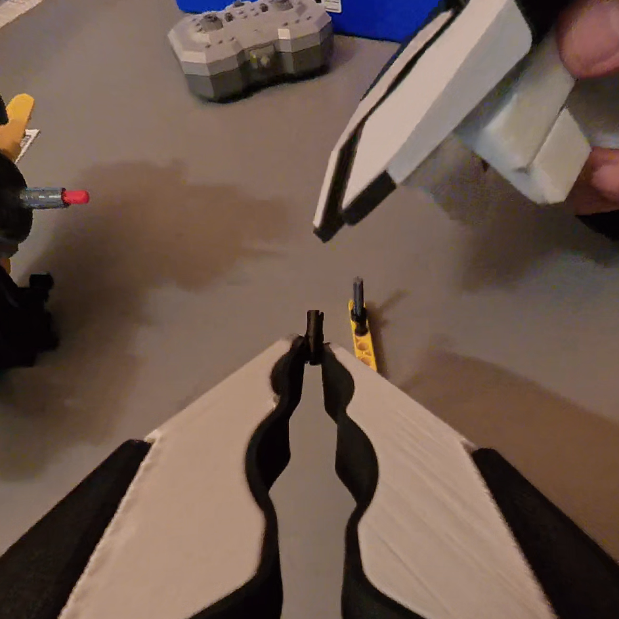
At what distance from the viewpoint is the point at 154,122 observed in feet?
1.27

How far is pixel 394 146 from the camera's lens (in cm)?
14.7

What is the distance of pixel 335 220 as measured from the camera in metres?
0.16

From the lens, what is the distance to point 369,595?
0.212ft

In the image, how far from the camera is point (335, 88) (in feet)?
1.28

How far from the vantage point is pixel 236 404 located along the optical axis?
0.344ft

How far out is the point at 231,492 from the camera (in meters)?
0.08

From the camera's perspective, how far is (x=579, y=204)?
21.9 cm

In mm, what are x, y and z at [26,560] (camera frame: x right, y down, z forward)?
(-39, 36, 70)

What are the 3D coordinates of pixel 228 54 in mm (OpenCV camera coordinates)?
(-50, -155, 369)

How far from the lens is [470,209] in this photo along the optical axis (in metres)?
0.29
